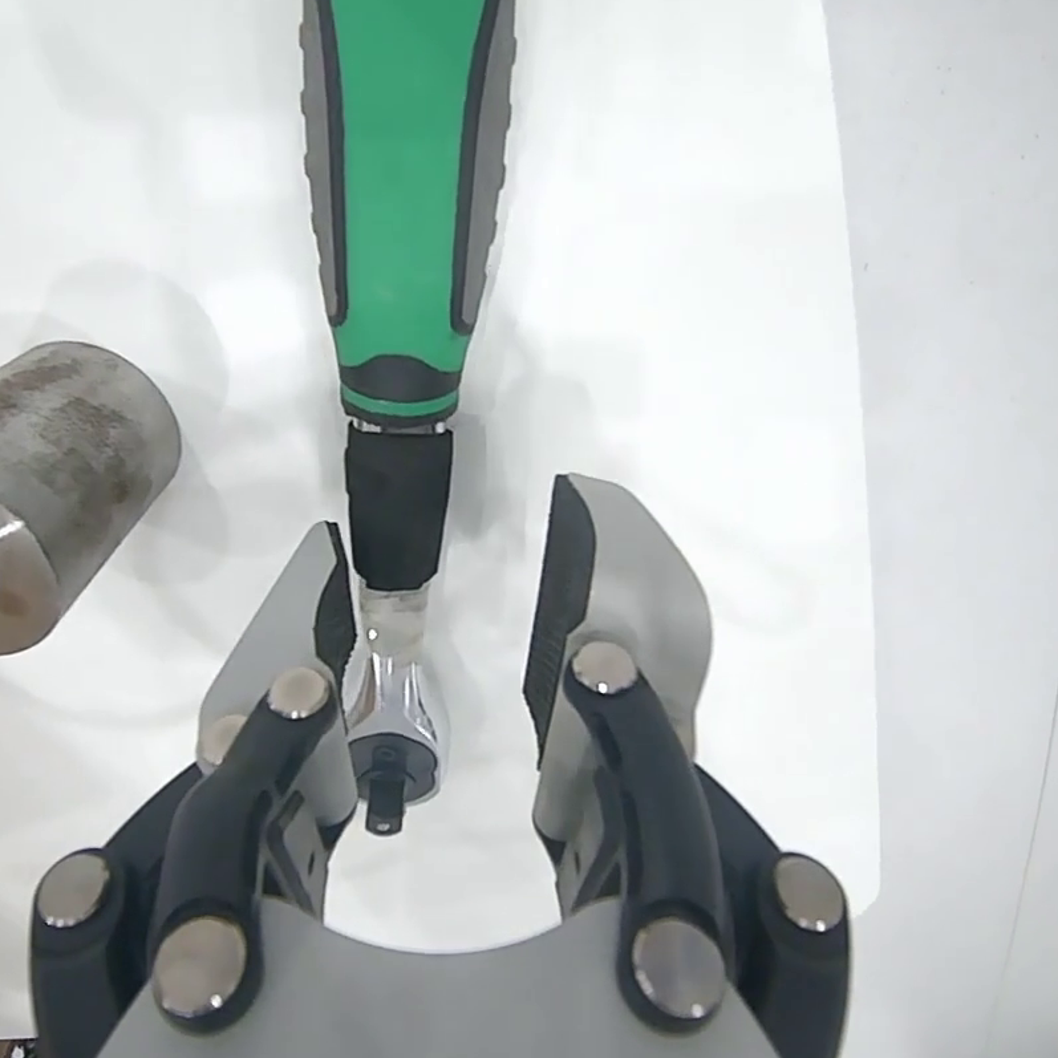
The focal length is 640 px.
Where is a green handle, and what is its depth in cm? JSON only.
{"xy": [409, 16], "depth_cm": 7.6}
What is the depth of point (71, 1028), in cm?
6.1
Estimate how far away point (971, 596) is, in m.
0.967
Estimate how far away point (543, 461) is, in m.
0.142
